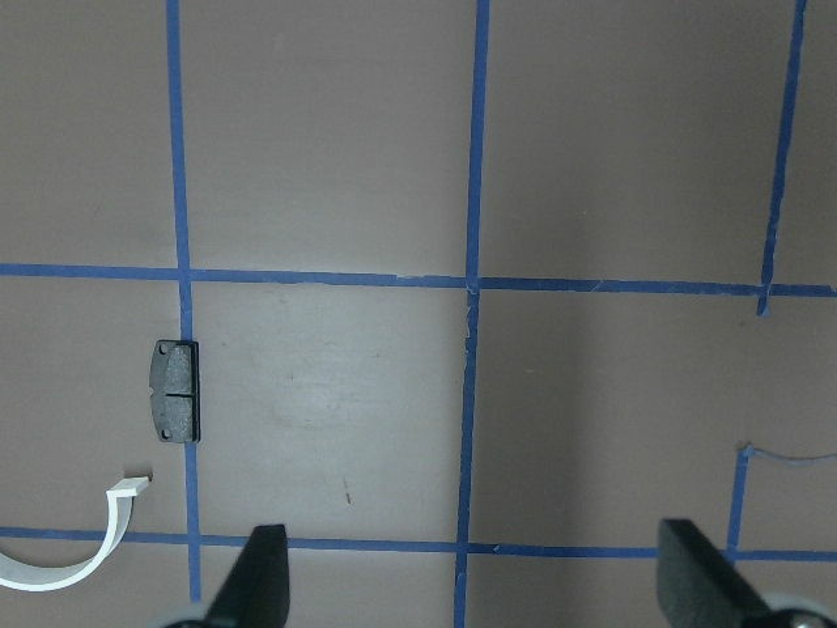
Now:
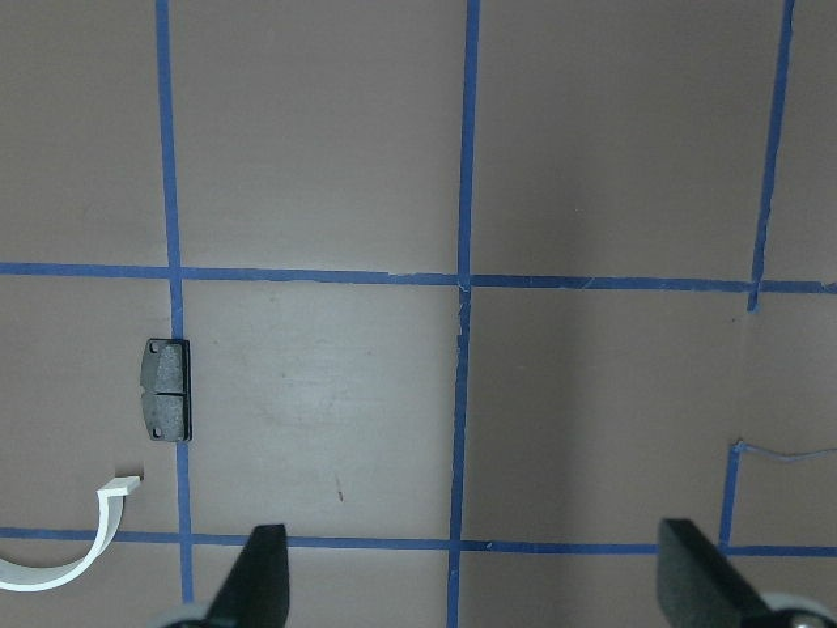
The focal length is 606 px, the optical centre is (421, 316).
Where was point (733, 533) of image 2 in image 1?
[741, 537]
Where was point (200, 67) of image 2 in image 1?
[210, 69]
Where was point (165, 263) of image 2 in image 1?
[174, 265]
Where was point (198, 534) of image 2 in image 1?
[206, 535]
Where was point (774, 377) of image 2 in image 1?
[784, 381]
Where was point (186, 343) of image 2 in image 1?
[195, 344]
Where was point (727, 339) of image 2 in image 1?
[737, 343]
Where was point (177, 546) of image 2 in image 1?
[185, 547]
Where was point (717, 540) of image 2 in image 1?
[724, 544]
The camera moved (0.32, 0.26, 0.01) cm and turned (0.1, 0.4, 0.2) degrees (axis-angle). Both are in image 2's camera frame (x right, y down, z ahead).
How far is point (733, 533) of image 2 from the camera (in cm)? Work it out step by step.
Same point in image 1: (741, 537)
Lens distortion: small
Corrected for the turn = (741, 537) rotated by (-0.1, -0.4, -0.2) degrees = (737, 536)
Shift in x = 737 - 733 = 4 px, too small to triangulate
Depth by eye ≈ 54.0 cm
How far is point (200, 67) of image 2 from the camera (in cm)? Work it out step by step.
Same point in image 1: (210, 69)
Lens distortion: small
Corrected for the turn = (210, 69) rotated by (-0.1, -0.4, -0.2) degrees = (205, 70)
Shift in x = 205 - 200 = 5 px, too small to triangulate
Depth by eye ≈ 47.3 cm
